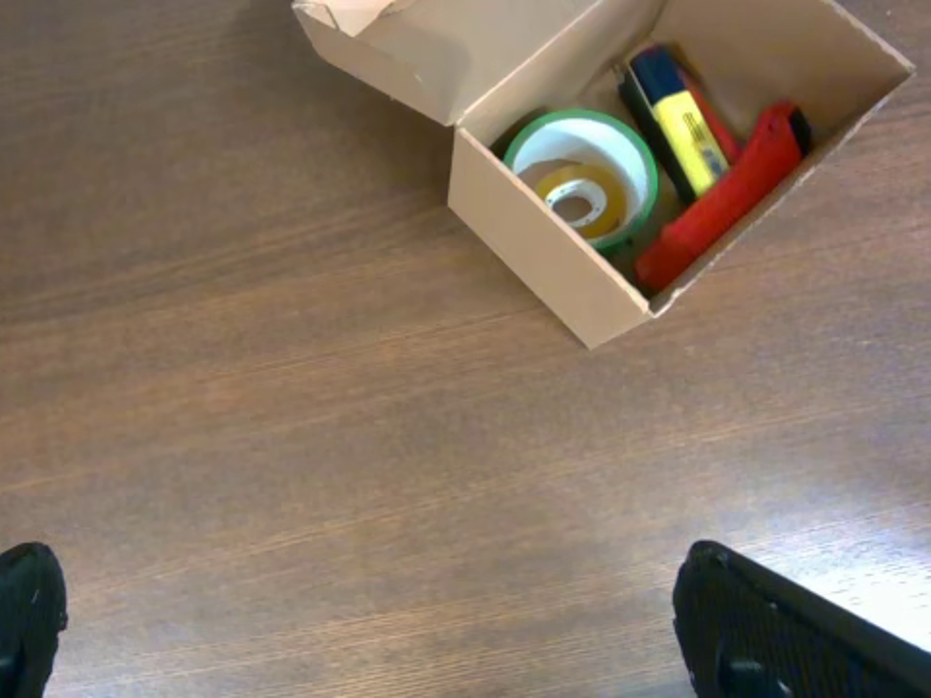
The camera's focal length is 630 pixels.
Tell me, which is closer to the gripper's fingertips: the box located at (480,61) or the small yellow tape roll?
The box.
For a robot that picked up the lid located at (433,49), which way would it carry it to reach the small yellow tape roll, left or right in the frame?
Right.
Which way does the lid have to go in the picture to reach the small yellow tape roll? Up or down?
Down.
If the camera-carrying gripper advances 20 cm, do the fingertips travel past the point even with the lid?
No.
